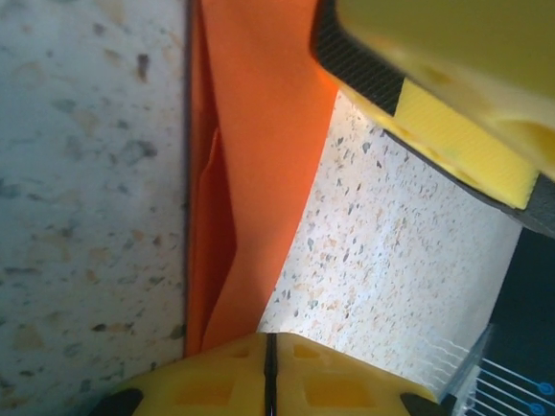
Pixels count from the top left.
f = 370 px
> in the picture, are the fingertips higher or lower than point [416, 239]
Lower
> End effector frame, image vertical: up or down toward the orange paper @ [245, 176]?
Up
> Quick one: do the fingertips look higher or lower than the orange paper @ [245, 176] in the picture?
Lower
